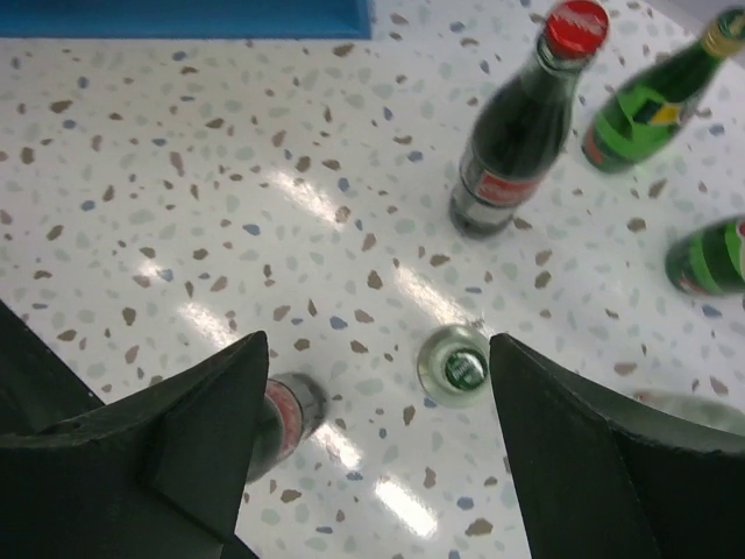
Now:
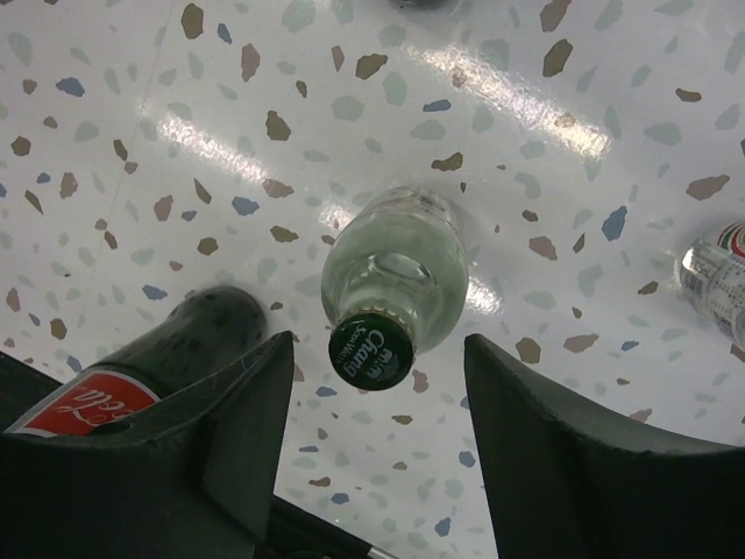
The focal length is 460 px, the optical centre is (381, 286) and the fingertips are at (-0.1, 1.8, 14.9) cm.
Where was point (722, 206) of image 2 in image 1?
[633, 382]
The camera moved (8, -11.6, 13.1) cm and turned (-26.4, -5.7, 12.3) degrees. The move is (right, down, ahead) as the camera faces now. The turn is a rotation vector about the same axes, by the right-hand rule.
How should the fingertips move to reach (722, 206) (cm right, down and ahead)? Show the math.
Match in image 1: (633, 382)
Lens distortion: small
Without the rotation = (633, 382) rotated by (26.4, 5.7, -12.3) degrees = (701, 98)
Parallax in y = 98 - 206 = -108 px
Pixels from centre = 98 - 286 = -188 px
Depth = (focal length * move down - pixels from centre * move ahead) / parallax = (460 * (-11.6) - (-188) * 13.1) / (-108) = (-5336 - (-2462.8)) / (-108) = -2873.2 / (-108) = 26.6 cm
Right of the camera: about 20.0 cm
Down from the camera: about -4.7 cm
From the fingertips = (right, down, depth) - fingertips = (20.0, -4.7, 26.6) - (-0.1, 1.8, 14.9) = (20.1, -6.5, 11.7) cm
Between the fingers? no
